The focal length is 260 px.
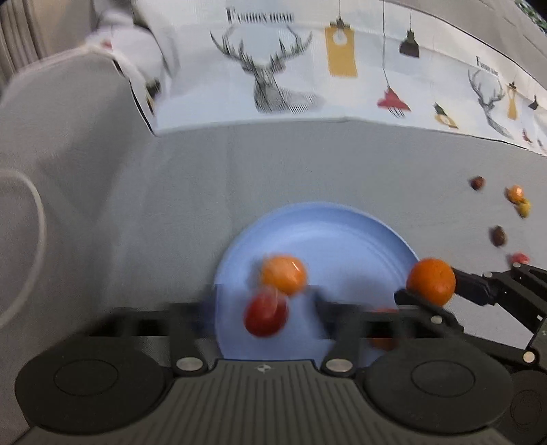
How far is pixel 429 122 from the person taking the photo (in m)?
0.415

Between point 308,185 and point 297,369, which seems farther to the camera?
point 308,185

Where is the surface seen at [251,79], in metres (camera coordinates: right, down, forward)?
(-0.027, -0.271, 0.408)

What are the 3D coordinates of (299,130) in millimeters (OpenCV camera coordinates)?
(51, -150, 372)

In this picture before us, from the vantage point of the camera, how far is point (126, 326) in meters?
0.076

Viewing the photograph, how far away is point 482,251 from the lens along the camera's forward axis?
25.2cm

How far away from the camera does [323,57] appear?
0.405 metres

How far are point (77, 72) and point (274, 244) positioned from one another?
1.000ft

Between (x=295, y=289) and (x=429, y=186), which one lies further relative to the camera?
(x=429, y=186)

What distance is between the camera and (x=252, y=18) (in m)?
0.355

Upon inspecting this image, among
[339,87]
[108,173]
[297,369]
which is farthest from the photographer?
[339,87]

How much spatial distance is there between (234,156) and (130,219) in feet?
0.522

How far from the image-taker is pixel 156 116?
0.365 m

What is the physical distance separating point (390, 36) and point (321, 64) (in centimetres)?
18.2

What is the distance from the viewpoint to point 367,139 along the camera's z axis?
0.365 metres

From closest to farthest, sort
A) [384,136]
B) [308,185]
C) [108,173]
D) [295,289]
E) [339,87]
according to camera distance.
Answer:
1. [295,289]
2. [108,173]
3. [308,185]
4. [384,136]
5. [339,87]

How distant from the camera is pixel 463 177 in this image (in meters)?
0.331

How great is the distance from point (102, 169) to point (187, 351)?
0.809 ft

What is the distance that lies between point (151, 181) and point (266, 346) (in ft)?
0.802

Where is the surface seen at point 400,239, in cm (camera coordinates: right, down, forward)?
(13.6, 1.2, 23.3)

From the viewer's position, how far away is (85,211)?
7.80 inches

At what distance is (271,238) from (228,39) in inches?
15.07
